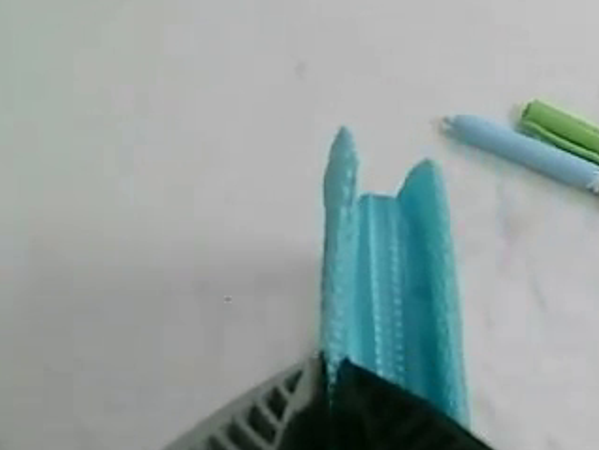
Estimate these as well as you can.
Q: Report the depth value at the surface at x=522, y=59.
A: Approximately 38.0 cm.
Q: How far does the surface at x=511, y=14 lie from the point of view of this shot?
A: Approximately 38.8 cm.
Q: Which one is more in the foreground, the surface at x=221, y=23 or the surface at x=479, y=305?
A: The surface at x=479, y=305.
